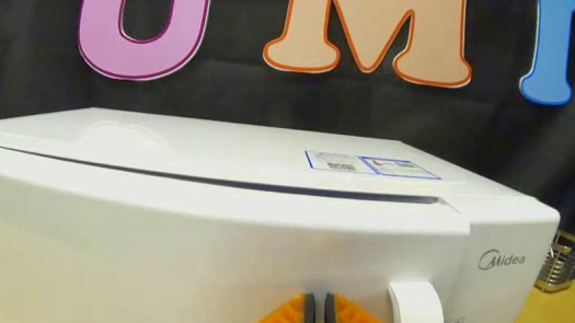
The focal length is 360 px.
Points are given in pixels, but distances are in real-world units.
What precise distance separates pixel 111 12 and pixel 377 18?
0.424 metres

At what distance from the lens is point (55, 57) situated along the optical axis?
0.497 meters

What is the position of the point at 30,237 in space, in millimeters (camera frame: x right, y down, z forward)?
(-131, 45, 138)

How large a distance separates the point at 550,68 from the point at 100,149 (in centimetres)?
68.7

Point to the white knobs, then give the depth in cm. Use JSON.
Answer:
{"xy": [418, 316], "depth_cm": 12.3}

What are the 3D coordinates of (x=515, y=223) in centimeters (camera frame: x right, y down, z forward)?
(10.8, 3.6, 14.0)

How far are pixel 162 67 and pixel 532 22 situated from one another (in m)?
0.637

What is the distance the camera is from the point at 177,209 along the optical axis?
0.132 m

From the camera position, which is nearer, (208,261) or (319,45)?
(208,261)

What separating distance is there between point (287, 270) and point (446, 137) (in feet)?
1.554

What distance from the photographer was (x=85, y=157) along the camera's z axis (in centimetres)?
16.1

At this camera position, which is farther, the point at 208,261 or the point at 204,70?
the point at 204,70

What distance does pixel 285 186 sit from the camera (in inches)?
6.31

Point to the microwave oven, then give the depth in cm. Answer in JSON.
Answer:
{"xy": [232, 245], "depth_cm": 13.5}

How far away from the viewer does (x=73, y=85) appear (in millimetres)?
509

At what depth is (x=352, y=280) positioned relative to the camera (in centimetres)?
13.9

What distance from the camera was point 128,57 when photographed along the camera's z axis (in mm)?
486

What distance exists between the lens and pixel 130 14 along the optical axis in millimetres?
475

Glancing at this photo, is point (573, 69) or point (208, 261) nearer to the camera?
point (208, 261)
